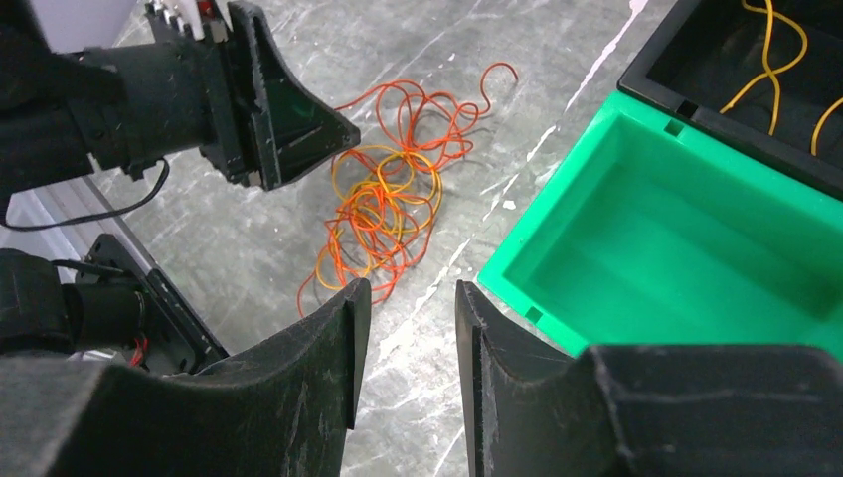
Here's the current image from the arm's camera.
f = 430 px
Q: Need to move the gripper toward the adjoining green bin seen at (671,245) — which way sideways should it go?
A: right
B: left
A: A
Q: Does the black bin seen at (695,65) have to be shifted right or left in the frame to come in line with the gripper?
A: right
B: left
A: B
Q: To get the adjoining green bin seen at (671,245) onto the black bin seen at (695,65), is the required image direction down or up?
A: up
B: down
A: A
